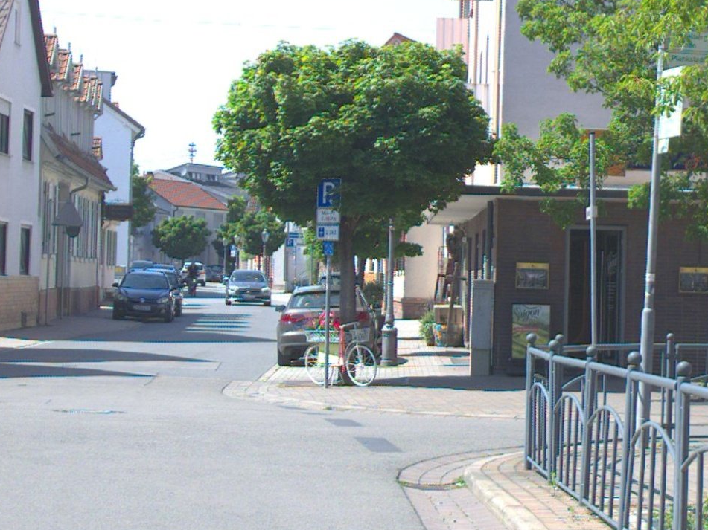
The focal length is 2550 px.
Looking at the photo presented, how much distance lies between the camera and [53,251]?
64.1m

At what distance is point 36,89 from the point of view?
60237 mm

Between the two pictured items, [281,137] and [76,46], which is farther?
[76,46]

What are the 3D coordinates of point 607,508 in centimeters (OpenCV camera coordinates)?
(156, 149, 1568)

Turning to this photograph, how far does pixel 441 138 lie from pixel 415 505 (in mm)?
19266

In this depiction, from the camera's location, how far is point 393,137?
36.5m

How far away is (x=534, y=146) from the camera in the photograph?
34340mm

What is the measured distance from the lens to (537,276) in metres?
39.4

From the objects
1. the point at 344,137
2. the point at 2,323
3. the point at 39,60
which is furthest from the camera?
the point at 39,60

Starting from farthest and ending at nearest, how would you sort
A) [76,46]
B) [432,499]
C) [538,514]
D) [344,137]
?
[76,46] → [344,137] → [432,499] → [538,514]

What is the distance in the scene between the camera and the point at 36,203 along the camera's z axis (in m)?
60.5

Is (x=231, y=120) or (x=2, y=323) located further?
(x=2, y=323)

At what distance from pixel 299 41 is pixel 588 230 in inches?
214

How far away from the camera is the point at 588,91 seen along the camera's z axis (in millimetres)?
39451

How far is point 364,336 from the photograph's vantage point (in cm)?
3734

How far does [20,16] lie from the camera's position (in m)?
57.7

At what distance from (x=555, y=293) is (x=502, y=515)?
22838 millimetres

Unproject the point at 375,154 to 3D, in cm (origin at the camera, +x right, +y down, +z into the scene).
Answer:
(31, -157, 3634)

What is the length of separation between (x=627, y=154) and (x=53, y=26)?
105 feet

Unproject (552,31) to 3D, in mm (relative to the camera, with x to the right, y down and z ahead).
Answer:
(2589, -3025, 33281)

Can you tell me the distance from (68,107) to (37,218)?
828 cm

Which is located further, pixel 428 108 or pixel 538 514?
pixel 428 108

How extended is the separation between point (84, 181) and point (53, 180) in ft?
38.4
